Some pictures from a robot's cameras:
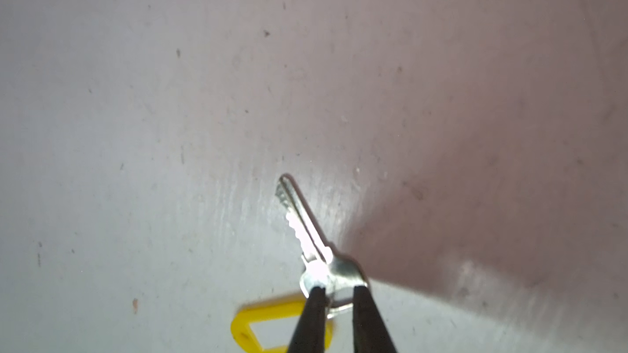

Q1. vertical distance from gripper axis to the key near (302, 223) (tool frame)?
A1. up 1.1 cm

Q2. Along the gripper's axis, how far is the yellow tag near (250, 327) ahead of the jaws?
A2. 1.9 cm

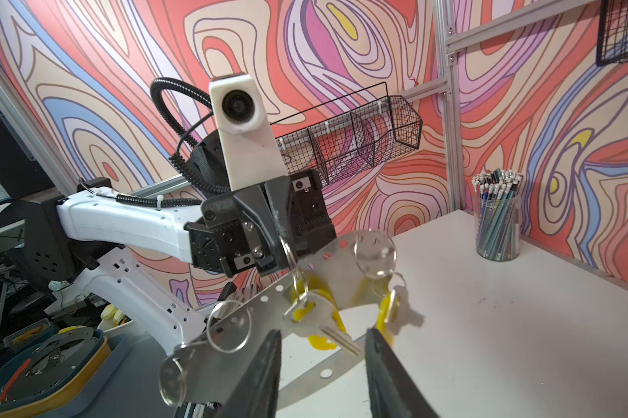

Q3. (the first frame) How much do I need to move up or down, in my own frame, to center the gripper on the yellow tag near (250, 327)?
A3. down 4.2 cm

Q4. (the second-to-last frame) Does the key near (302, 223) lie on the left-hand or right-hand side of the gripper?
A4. left

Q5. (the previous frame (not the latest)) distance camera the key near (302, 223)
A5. 10.8 cm

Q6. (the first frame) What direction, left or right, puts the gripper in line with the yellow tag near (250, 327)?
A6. left

